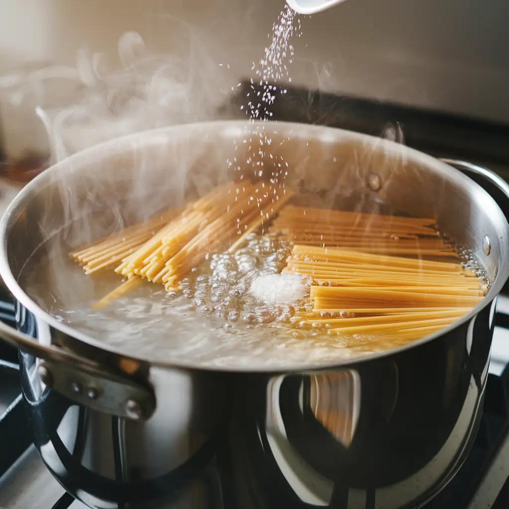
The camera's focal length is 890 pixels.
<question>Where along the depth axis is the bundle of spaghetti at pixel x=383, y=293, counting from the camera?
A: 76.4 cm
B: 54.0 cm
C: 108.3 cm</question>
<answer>B: 54.0 cm</answer>
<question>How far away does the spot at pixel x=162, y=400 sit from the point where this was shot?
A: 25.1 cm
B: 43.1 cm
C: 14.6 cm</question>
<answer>B: 43.1 cm</answer>
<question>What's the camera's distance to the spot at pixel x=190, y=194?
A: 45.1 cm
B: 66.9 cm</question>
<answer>B: 66.9 cm</answer>
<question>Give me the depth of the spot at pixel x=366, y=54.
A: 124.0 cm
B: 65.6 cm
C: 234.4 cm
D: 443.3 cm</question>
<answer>B: 65.6 cm</answer>
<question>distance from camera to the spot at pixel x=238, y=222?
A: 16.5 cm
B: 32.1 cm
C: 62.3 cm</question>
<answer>C: 62.3 cm</answer>
